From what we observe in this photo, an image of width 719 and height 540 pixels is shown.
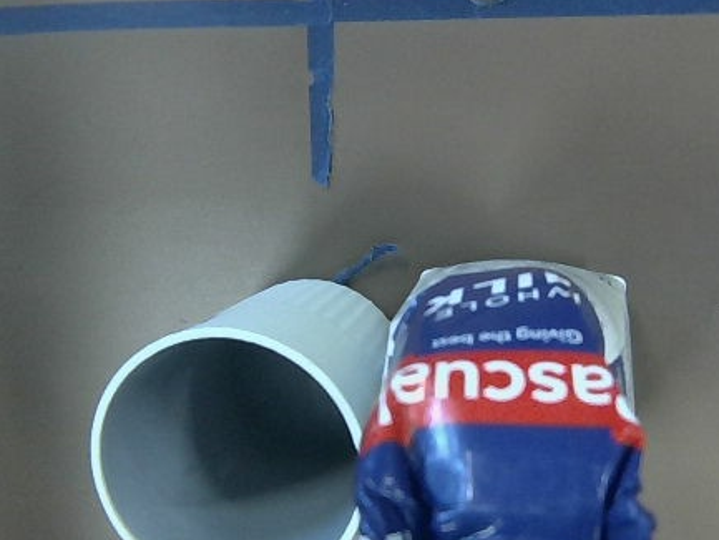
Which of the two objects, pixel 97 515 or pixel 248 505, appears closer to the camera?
pixel 248 505

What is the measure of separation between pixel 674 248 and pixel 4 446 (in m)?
0.294

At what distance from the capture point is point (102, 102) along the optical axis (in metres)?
0.313

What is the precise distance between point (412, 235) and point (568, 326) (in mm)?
141

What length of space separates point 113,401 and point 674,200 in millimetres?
202

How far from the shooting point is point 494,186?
0.288m

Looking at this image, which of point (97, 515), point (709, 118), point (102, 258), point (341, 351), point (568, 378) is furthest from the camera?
point (97, 515)

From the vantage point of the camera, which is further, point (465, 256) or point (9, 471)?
point (9, 471)

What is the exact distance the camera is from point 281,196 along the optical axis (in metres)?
0.305

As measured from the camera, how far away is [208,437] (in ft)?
0.943

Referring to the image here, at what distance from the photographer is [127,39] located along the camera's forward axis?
0.307m

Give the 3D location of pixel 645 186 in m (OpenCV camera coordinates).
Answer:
(0.104, -0.031, 0.277)

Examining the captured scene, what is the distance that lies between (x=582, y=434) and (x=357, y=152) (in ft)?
0.589

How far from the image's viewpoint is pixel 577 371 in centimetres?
14.9

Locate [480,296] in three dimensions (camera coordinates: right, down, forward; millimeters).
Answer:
(28, 6, 174)

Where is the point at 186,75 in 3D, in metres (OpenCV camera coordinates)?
(-0.065, -0.073, 0.304)

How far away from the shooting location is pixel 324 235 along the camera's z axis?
304mm

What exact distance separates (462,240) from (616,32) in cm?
9.2

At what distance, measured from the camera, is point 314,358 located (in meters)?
0.219

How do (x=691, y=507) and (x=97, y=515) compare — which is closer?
(x=691, y=507)

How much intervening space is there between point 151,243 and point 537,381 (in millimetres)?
211

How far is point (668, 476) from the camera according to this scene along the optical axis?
0.293 m

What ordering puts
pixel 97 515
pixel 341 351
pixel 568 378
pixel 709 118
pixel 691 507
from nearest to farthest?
pixel 568 378
pixel 341 351
pixel 709 118
pixel 691 507
pixel 97 515
